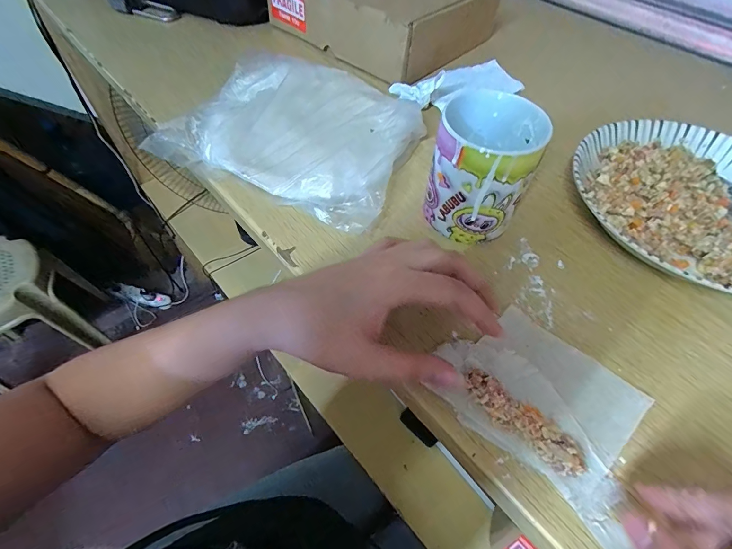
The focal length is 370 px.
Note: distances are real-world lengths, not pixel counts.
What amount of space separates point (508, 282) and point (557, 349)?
0.064m

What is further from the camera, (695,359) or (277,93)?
(277,93)

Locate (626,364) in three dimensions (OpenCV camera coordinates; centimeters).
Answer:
(18.7, 6.5, 26.4)

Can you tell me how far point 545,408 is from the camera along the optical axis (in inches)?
9.55

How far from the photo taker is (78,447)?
0.293 metres

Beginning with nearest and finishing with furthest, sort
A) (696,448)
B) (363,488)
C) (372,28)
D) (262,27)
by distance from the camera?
(696,448), (372,28), (262,27), (363,488)

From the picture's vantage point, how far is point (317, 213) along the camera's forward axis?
330mm

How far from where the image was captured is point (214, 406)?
1.224 m

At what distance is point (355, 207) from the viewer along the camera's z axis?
325 mm

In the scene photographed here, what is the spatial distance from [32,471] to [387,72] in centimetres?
52.1

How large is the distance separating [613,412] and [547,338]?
0.196 feet

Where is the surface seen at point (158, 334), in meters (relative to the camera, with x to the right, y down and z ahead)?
(-0.154, 0.045, 0.273)

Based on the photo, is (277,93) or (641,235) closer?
(641,235)

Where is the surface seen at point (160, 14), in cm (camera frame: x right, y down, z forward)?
(-32.7, -41.3, 58.4)

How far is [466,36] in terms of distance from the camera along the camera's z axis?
50.2cm

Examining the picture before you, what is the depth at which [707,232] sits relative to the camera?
306mm

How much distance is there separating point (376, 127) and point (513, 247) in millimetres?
176

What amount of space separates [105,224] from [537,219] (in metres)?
1.479

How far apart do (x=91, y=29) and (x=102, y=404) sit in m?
0.715

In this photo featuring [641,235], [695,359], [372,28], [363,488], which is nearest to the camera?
[695,359]

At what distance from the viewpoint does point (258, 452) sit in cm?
115.8

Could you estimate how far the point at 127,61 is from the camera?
2.245 ft

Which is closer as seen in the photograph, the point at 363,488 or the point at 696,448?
the point at 696,448
